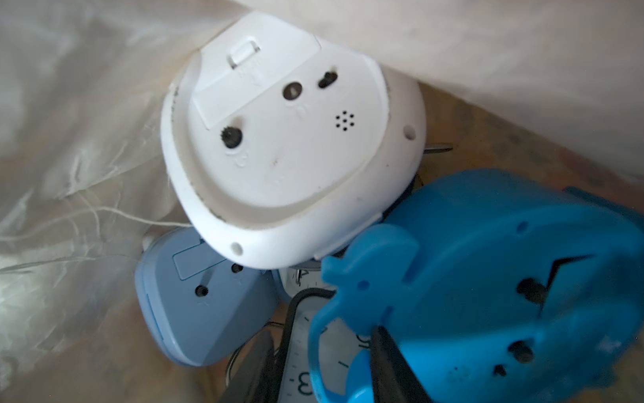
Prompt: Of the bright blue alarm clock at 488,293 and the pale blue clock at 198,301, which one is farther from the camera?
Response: The pale blue clock

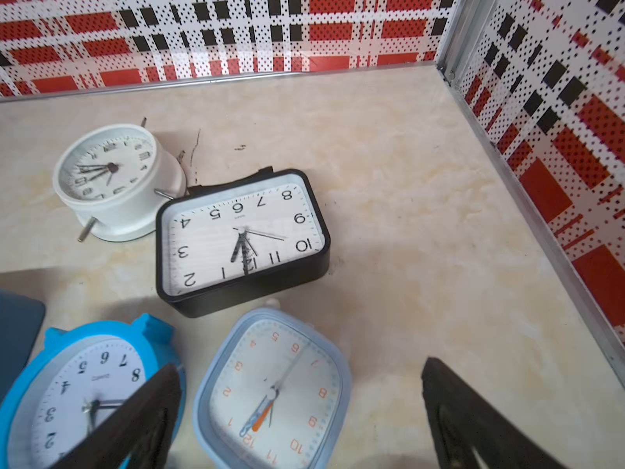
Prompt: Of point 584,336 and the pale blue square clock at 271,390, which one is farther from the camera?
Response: Point 584,336

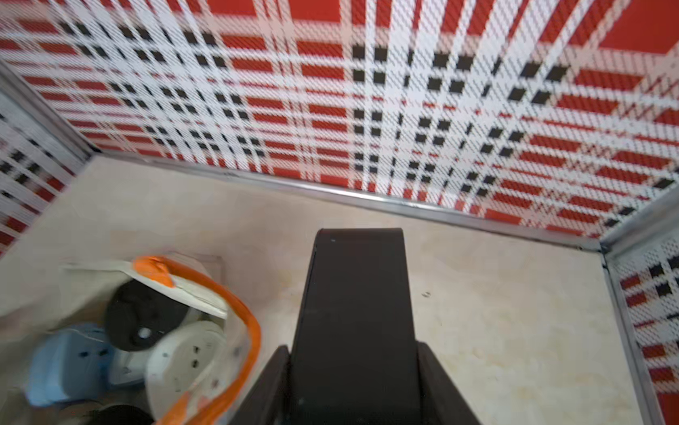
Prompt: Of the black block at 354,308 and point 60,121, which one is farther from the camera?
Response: Point 60,121

